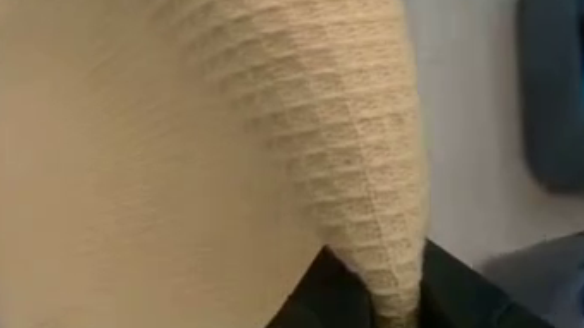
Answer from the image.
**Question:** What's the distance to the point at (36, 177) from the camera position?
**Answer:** It's about 163 millimetres away.

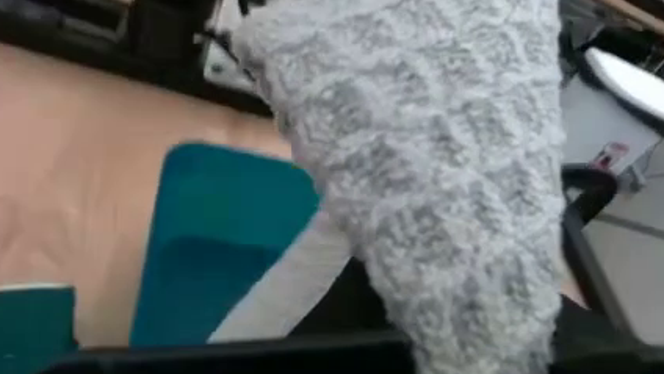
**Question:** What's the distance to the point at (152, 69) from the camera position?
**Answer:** It's about 376 millimetres away.

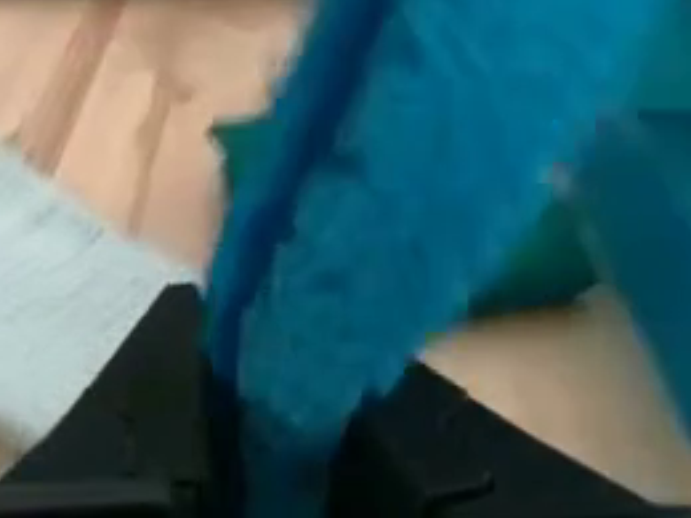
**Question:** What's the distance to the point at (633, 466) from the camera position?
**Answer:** It's about 297 millimetres away.

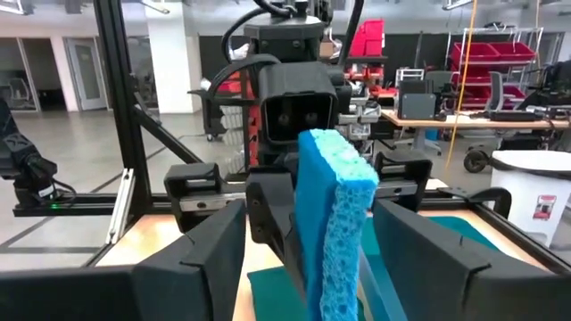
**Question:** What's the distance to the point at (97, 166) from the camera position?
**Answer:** It's about 3142 millimetres away.

